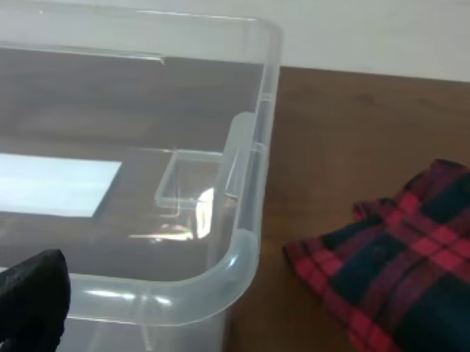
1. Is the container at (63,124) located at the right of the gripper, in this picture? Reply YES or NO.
NO
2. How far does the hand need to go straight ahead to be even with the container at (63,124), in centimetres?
about 29.1cm
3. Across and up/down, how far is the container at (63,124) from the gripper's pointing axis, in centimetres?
20.3cm to the left, then 9.2cm down
